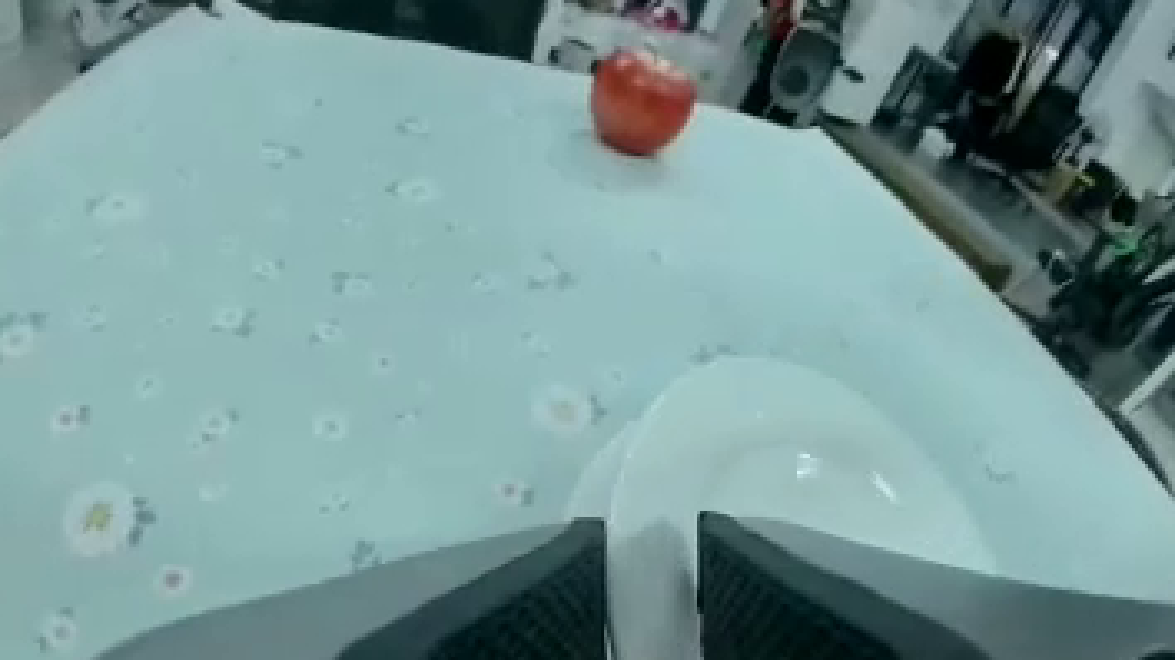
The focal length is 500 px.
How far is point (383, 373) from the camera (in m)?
0.165
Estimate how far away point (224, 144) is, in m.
0.224
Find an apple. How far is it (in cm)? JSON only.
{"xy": [638, 101], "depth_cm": 35.1}
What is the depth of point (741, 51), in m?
3.155
